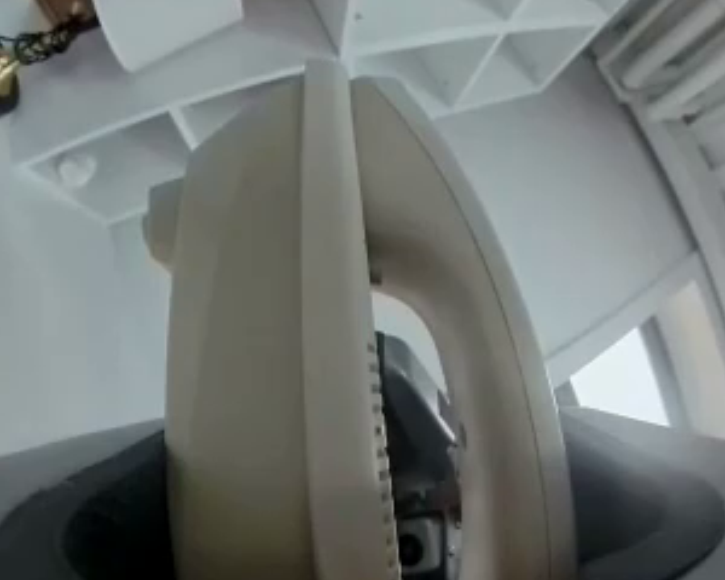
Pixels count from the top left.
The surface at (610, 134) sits one hundred thirty-one centimetres from the camera.
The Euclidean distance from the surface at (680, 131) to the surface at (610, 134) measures thirty-seven centimetres.
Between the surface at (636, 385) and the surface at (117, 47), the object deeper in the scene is the surface at (636, 385).
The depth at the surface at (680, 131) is one hundred twenty-four centimetres.
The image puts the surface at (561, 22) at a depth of fifty-seven centimetres.
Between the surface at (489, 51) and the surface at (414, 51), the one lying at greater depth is the surface at (414, 51).
